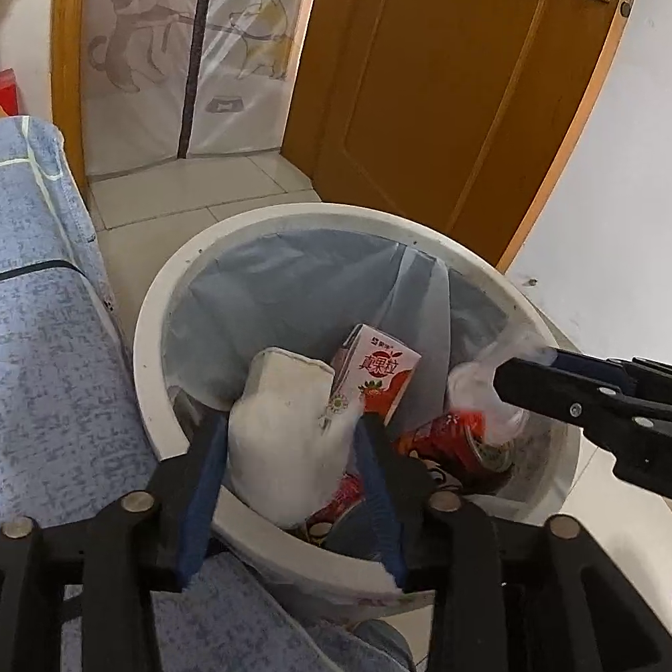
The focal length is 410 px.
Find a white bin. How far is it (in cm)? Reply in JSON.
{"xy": [319, 583], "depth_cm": 11.7}
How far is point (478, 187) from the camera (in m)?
0.688
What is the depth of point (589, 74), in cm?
40.8
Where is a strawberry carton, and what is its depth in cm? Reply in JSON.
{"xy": [372, 365], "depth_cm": 28.0}
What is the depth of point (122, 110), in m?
1.071
